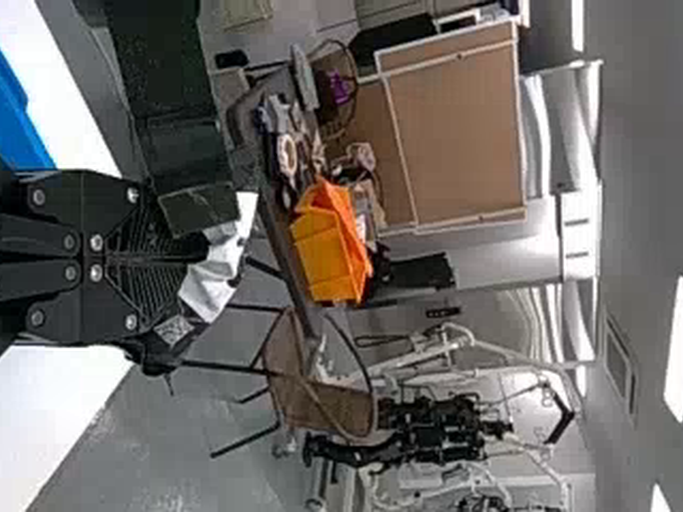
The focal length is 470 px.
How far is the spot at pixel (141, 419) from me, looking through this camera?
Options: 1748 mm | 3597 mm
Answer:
1748 mm
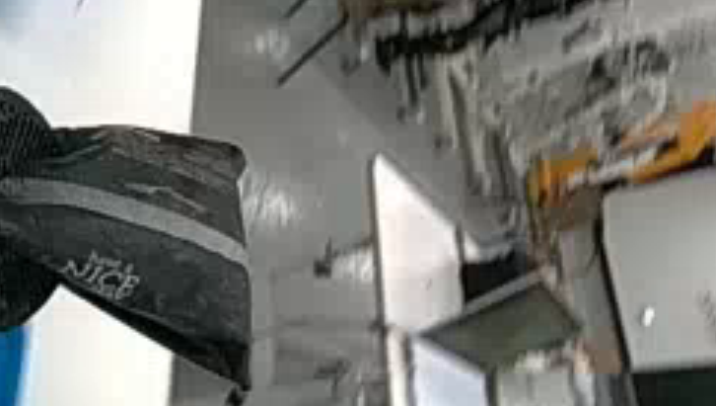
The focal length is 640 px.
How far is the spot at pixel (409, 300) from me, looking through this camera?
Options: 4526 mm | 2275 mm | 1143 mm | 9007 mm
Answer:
1143 mm
